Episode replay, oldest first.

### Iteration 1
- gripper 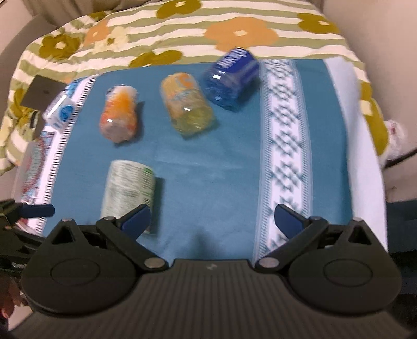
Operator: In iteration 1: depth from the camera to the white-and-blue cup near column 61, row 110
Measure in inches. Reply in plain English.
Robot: The white-and-blue cup near column 61, row 110 has a depth from the camera of 12.3 inches.

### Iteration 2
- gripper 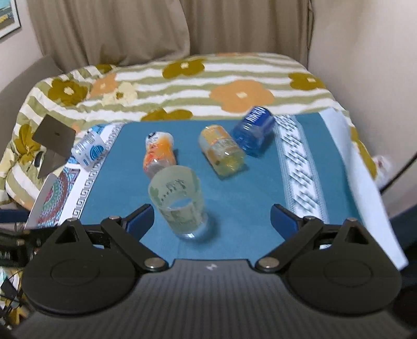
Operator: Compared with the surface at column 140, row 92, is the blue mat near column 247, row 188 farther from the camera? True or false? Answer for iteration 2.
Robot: false
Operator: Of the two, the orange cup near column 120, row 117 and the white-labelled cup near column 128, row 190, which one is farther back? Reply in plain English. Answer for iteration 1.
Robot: As for the orange cup near column 120, row 117 and the white-labelled cup near column 128, row 190, the farther away is the orange cup.

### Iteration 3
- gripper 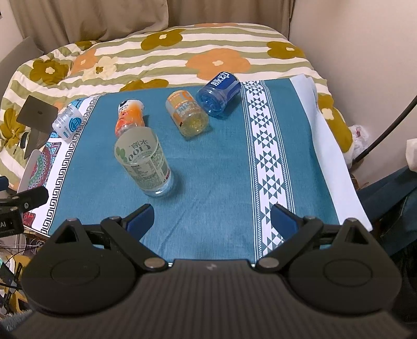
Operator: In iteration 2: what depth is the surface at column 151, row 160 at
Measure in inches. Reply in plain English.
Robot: The surface at column 151, row 160 lies at roughly 12.4 inches from the camera.
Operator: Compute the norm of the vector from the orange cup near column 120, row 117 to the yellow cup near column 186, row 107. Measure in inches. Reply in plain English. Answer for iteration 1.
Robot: The 3D distance between the orange cup near column 120, row 117 and the yellow cup near column 186, row 107 comes to 4.1 inches.
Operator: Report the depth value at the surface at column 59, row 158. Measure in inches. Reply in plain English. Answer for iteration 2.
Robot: Measured from the camera, the surface at column 59, row 158 is 26.4 inches away.
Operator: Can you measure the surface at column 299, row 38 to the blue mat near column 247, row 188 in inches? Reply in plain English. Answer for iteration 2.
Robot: In the real scene, the surface at column 299, row 38 and the blue mat near column 247, row 188 are separated by 53.6 inches, point to point.
